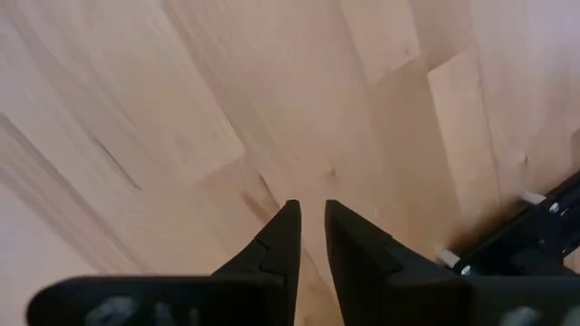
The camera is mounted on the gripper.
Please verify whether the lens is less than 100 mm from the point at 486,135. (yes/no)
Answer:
no
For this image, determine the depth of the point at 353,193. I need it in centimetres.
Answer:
22.6 cm
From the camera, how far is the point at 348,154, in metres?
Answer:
0.213 m
